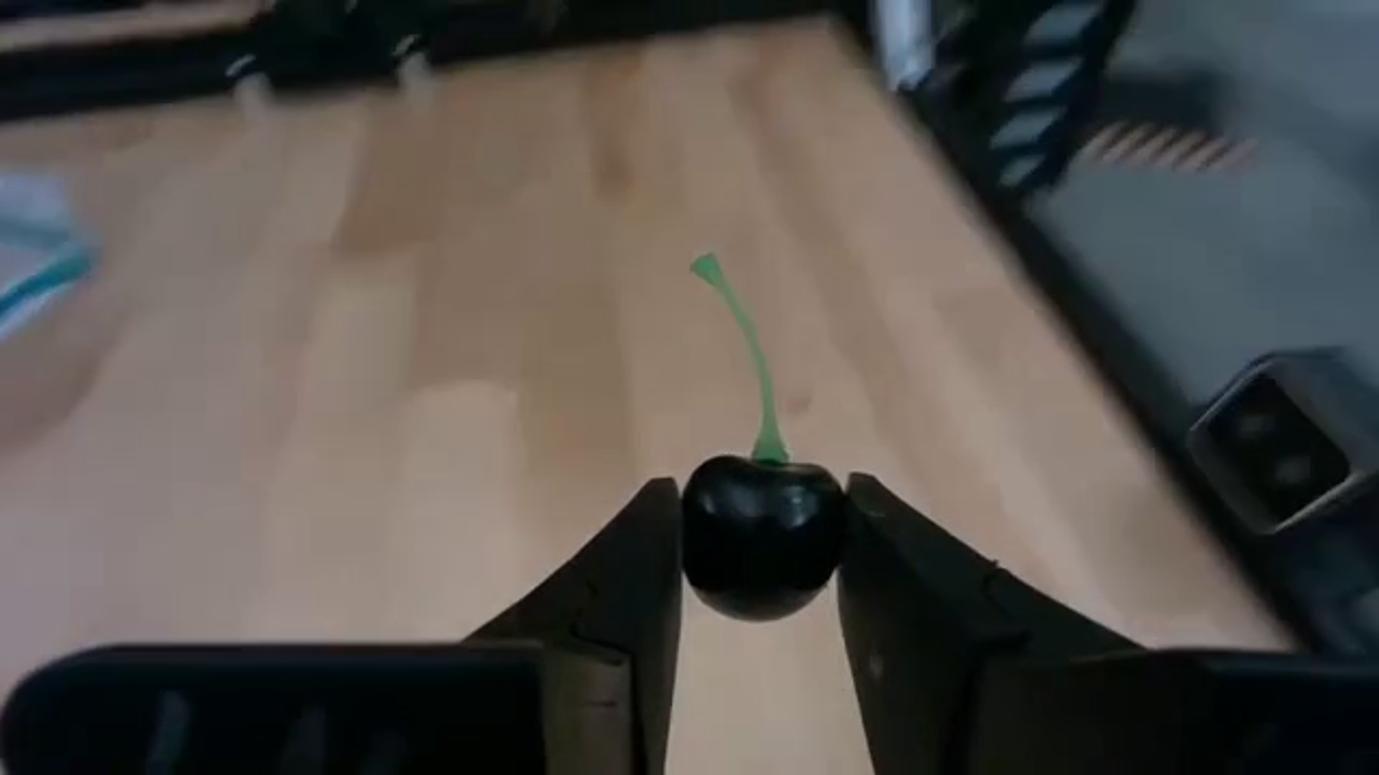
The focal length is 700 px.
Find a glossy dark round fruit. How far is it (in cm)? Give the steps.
Position in the image: (763, 506)
Opposite edges: (764, 463), (764, 618)
Apparent size = 618 - 463 = 155 px
True size ~ 2.2 cm
Distance = focal length * true size / apparent size = 700 * 2.2 / 155 = 9.9 cm
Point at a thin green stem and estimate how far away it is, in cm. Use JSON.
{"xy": [712, 276], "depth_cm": 32.9}
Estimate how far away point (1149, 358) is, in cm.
28.7
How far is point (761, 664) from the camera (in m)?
0.218
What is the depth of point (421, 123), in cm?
44.5
